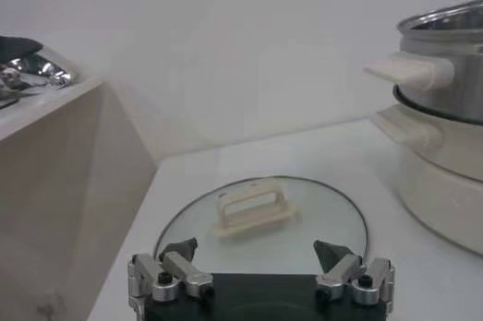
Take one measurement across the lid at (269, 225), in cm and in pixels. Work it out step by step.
Physical span ≈ 28.4 cm
Edges: (167, 225), (366, 225)
Apparent span = 366 − 167 = 199 px
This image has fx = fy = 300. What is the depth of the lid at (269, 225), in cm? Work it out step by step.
Distance from the camera = focal length × physical span ÷ apparent span = 300 × 28.4 ÷ 199 = 42.8 cm
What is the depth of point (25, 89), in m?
0.545
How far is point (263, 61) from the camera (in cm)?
61.1
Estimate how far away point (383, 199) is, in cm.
42.4
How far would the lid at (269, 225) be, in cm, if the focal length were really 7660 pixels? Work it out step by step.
Distance from the camera = focal length × physical span ÷ apparent span = 7660 × 28.4 ÷ 199 = 1093.2 cm
